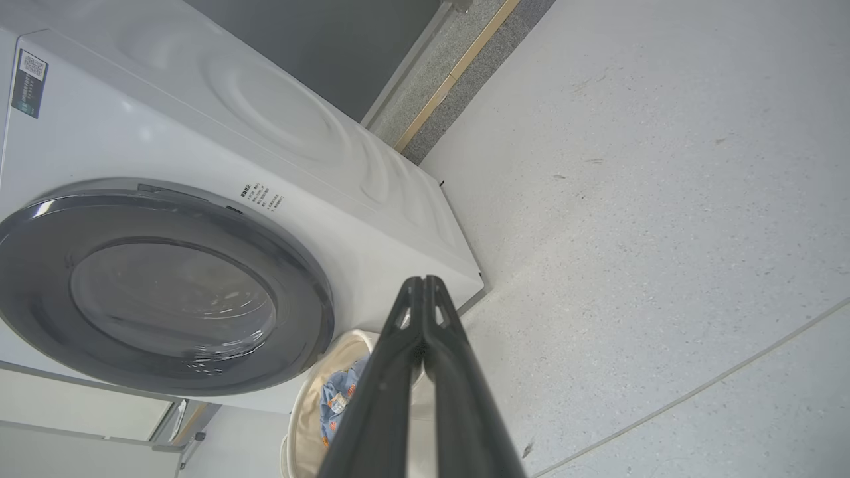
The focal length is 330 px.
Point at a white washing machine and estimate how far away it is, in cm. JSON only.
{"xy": [222, 226], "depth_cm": 41.2}
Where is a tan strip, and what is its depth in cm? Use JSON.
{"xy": [461, 65], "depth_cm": 98.3}
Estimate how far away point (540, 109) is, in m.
0.793
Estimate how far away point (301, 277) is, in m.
0.486
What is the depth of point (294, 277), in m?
0.488
